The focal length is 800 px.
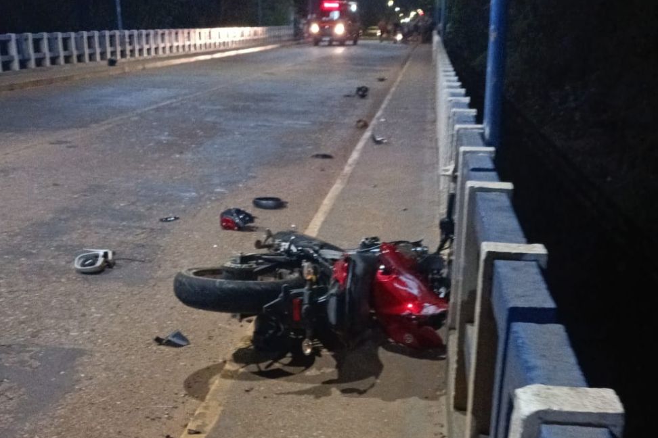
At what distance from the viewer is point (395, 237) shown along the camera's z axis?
6.57 metres

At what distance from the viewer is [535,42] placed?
23656 millimetres

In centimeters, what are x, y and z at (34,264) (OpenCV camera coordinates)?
(-226, 35, 614)

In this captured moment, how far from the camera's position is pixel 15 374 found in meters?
4.37

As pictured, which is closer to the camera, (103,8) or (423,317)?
(423,317)

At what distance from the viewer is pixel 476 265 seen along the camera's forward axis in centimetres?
333

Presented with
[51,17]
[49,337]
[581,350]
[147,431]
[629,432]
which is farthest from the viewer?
[51,17]

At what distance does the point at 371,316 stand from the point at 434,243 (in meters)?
1.81

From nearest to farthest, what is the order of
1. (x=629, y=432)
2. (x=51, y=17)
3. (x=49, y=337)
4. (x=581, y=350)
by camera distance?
(x=49, y=337) < (x=629, y=432) < (x=581, y=350) < (x=51, y=17)

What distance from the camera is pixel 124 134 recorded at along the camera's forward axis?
12617 millimetres

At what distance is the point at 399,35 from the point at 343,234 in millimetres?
53356

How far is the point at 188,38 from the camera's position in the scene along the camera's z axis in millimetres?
37941

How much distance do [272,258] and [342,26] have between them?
47528 mm

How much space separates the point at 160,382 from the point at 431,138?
8240mm

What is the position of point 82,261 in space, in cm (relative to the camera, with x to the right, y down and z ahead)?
(-187, 32, 608)

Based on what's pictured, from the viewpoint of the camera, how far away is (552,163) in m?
11.1

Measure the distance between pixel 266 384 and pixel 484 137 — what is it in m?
2.75

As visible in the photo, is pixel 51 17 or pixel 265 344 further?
pixel 51 17

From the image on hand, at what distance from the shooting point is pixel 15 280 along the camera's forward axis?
5792mm

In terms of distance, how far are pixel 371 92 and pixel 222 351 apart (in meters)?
16.1

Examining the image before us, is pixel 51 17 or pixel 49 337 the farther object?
pixel 51 17

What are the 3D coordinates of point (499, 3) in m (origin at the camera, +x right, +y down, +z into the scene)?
(1.27, -1.60, 5.88)

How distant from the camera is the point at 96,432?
150 inches
